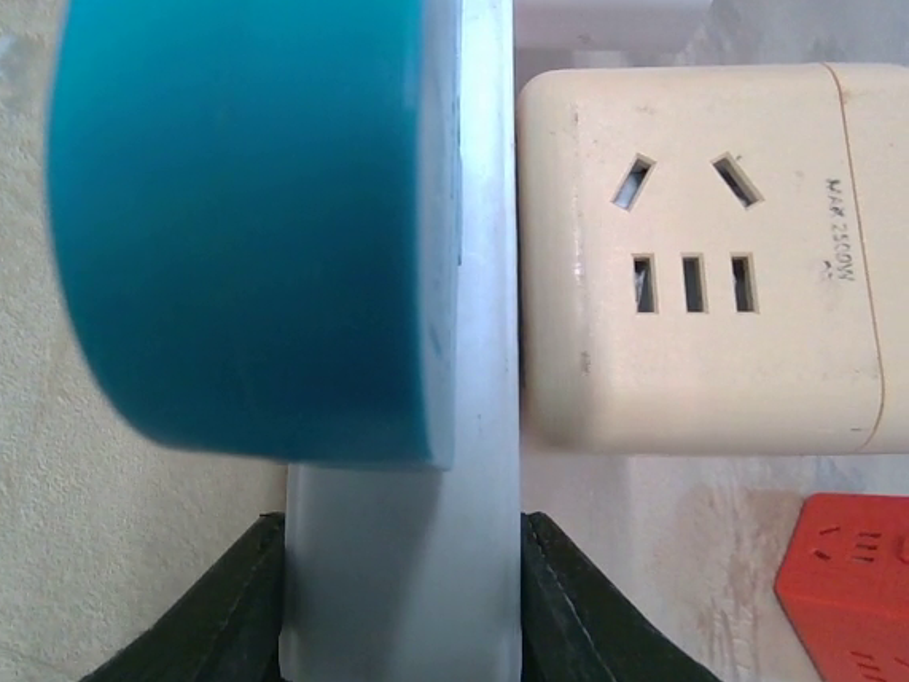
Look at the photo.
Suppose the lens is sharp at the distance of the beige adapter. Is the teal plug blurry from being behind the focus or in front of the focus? in front of the focus
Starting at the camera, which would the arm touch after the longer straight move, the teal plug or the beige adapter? the beige adapter
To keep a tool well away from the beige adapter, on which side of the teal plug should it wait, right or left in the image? left
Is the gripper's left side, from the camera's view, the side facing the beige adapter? no
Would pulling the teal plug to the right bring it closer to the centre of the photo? yes
